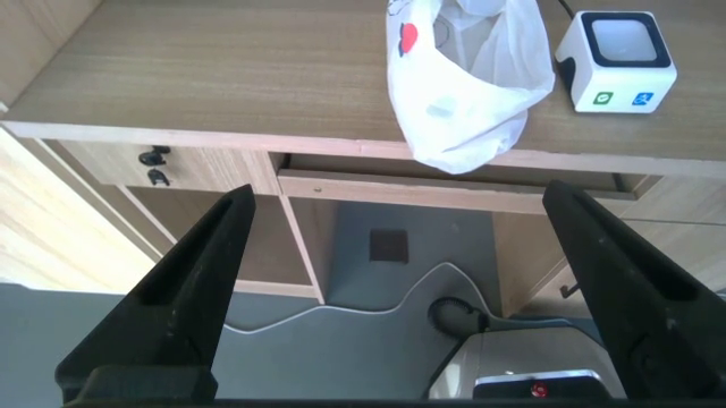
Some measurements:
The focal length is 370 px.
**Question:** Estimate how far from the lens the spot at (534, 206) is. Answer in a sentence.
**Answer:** From where the picture was taken, the spot at (534, 206) is about 0.534 meters away.

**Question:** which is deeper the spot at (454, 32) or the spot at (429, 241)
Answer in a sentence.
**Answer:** Comparing the spot at (429, 241) and the spot at (454, 32), the more distant object is the spot at (429, 241).

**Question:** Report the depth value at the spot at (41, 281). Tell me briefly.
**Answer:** The depth of the spot at (41, 281) is 0.950 meters.

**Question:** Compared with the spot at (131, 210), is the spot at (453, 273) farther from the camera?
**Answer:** Yes.

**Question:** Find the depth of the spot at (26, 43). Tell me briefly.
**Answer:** The depth of the spot at (26, 43) is 0.483 meters.

